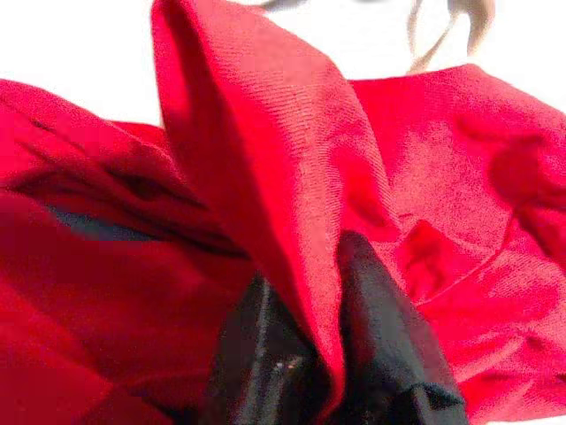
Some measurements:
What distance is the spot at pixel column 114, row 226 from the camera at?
126 mm
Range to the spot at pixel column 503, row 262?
107 mm
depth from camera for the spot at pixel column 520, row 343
102 mm
